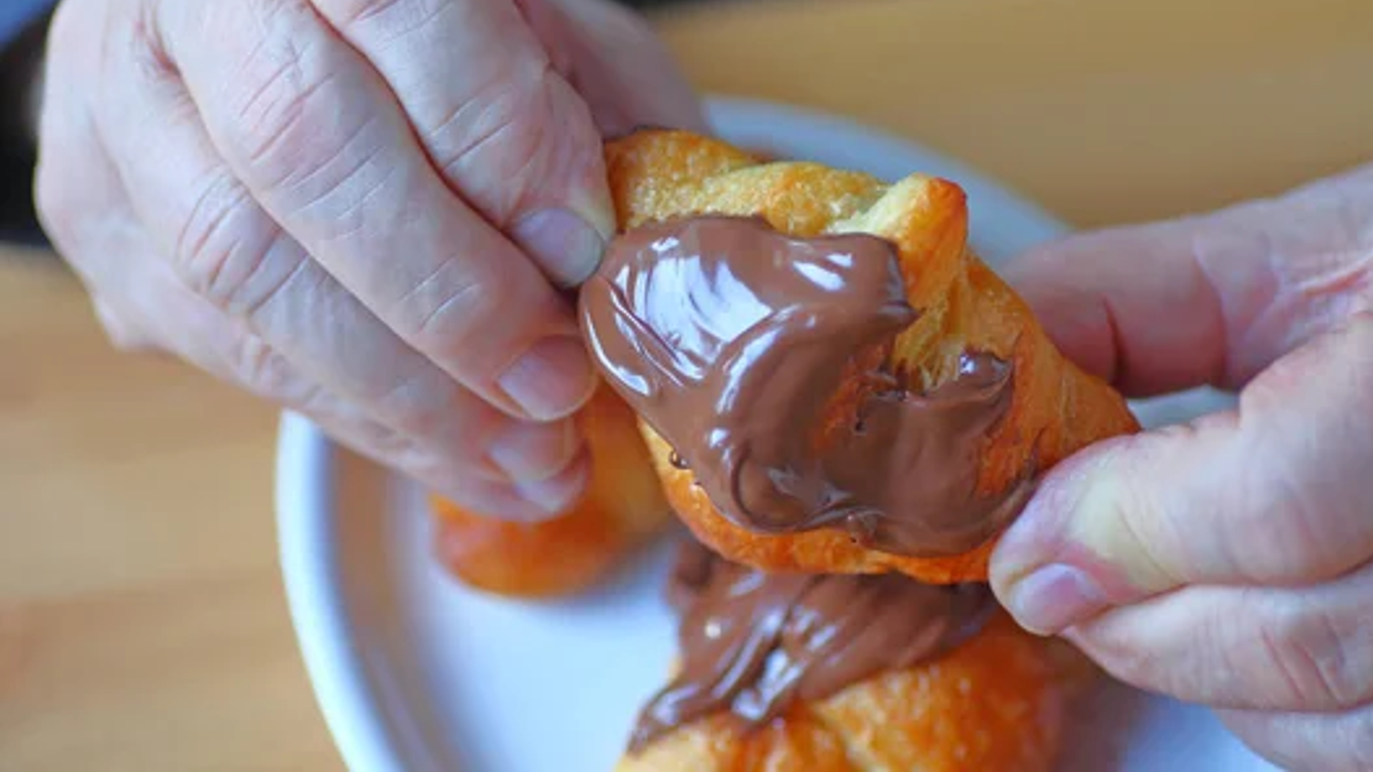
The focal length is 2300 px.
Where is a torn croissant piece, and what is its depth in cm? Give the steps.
Position in the image: (826, 361)
Edges: (606, 163), (1024, 496)
Size in the image = √((1024 − 606)² + (496 − 163)²) = 534 px
Real size ≈ 7.8 cm
Distance from the camera = focal length × real size ÷ size in the image = 2300 × 7.8 ÷ 534 = 33.6 cm
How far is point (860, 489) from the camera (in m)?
0.338
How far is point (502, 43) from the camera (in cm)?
36.0
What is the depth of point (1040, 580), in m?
0.362
